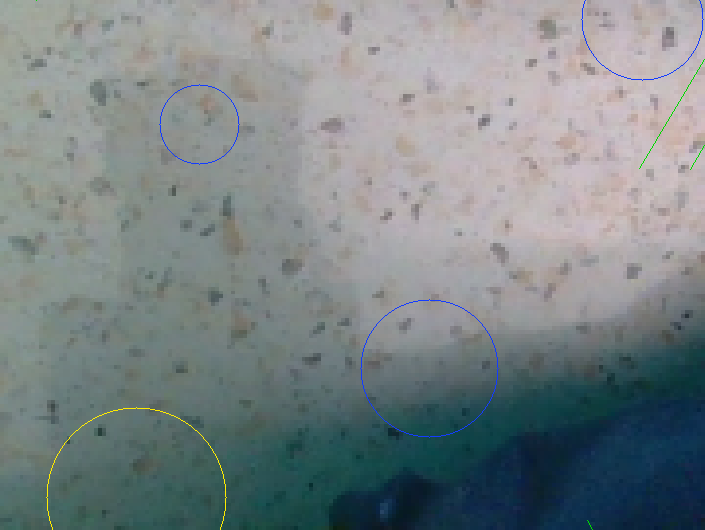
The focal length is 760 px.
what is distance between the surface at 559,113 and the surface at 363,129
34 mm
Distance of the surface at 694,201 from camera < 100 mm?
Nope
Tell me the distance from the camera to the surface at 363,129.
123 mm
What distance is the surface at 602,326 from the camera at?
136 mm
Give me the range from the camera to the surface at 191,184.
120 mm
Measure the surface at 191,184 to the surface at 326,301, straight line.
29 mm
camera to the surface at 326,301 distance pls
126 mm
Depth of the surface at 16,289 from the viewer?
117 mm
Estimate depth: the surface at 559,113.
129 mm
